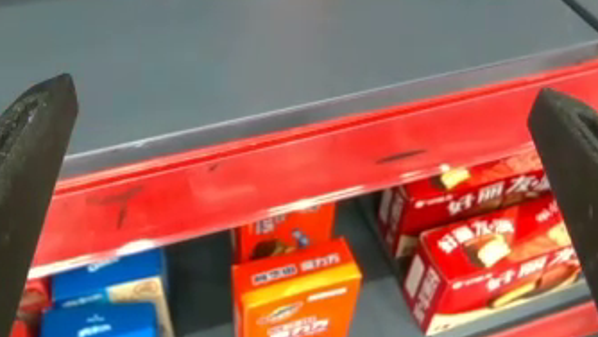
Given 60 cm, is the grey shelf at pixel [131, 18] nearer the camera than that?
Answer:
Yes.
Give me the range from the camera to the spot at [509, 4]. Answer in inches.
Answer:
Around 13.2 in.
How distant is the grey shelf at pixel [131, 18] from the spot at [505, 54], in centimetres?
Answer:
Just about 19.6 cm.
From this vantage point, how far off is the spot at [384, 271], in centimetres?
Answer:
I'd say 70.2 cm.
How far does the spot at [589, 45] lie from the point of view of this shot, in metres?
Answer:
0.317 m, roughly.
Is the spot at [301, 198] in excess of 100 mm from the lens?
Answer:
Yes.
